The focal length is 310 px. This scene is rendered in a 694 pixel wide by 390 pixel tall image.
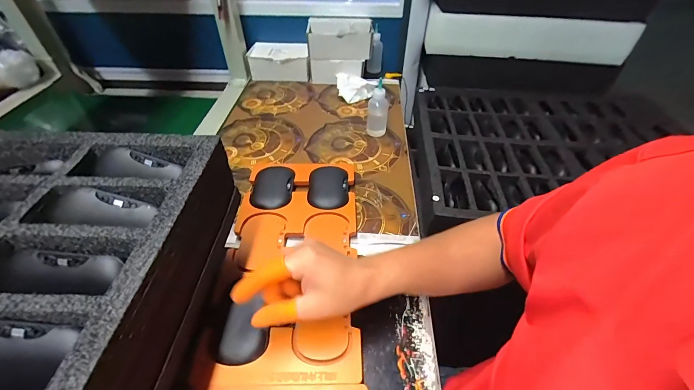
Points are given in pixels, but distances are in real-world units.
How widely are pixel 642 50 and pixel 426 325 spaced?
0.767 m

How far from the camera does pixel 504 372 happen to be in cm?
22.4

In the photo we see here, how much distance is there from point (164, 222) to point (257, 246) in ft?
0.550

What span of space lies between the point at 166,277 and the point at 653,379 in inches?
10.52

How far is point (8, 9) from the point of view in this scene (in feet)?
2.136

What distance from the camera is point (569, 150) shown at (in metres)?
0.606

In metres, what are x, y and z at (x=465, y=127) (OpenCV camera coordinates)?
(0.251, -0.145, 0.668)

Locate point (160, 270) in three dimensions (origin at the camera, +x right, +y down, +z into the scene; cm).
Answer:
(-12.0, 4.8, 20.1)

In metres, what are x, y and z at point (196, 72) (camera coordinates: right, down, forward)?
(-0.406, -0.329, 0.845)

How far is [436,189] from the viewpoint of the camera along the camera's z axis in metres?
0.513

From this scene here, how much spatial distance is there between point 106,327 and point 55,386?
0.029 meters

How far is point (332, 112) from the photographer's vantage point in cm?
63.7

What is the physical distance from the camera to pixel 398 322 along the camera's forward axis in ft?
1.095

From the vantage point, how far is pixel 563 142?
0.621 metres

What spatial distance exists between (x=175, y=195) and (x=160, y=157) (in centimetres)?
7.0

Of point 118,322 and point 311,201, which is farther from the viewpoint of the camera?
point 311,201

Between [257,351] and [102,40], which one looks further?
[102,40]

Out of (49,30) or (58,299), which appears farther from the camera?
(49,30)

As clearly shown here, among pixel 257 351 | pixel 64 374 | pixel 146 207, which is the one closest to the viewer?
pixel 64 374

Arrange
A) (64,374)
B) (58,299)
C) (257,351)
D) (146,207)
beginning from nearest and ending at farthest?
1. (64,374)
2. (58,299)
3. (146,207)
4. (257,351)

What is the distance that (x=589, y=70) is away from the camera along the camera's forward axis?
83.3 centimetres

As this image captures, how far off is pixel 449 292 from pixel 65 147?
0.397 metres

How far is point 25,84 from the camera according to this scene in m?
0.696
